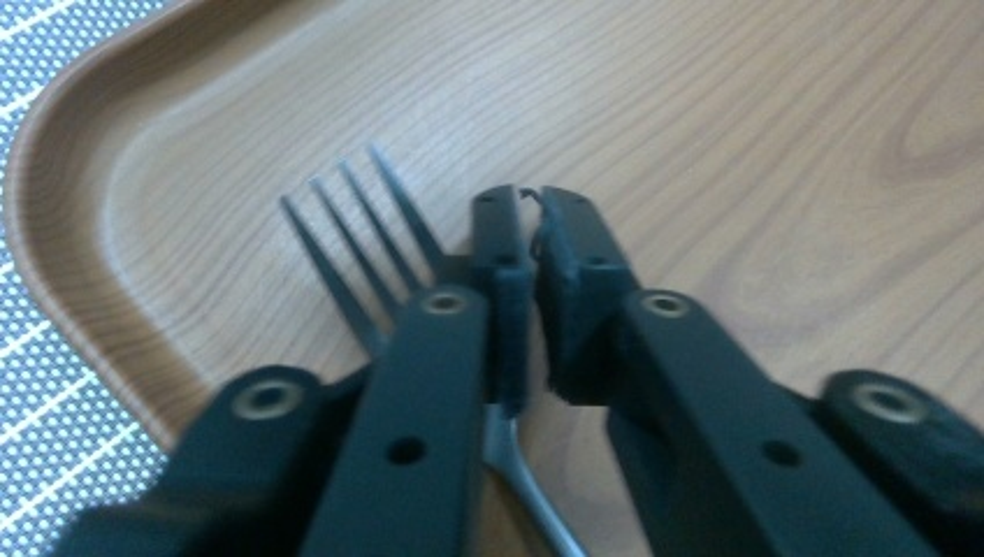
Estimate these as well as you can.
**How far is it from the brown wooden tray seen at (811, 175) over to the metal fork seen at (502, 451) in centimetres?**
10.2 cm

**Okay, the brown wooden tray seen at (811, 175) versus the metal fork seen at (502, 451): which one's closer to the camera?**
the metal fork

